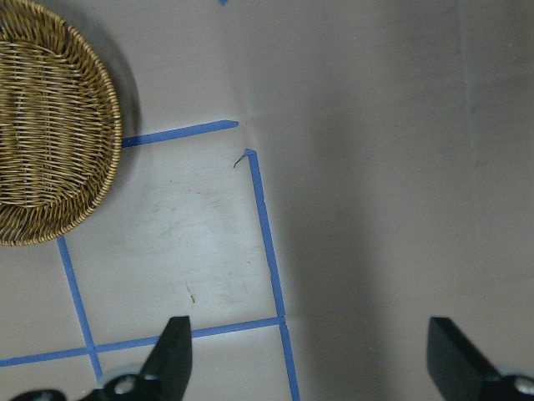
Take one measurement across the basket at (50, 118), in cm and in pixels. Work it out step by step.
Physical size ≈ 21.6 cm
Edges: (61, 17), (61, 235)
Size in the image = 235 - 17 = 218 px
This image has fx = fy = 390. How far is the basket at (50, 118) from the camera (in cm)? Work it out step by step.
Depth = focal length × physical size / size in the image = 390 × 21.6 / 218 = 38.6 cm
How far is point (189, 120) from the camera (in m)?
0.423
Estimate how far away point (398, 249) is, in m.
0.445
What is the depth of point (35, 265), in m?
0.452
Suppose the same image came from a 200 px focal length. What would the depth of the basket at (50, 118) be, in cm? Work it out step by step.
Depth = focal length × physical size / size in the image = 200 × 21.6 / 218 = 19.8 cm
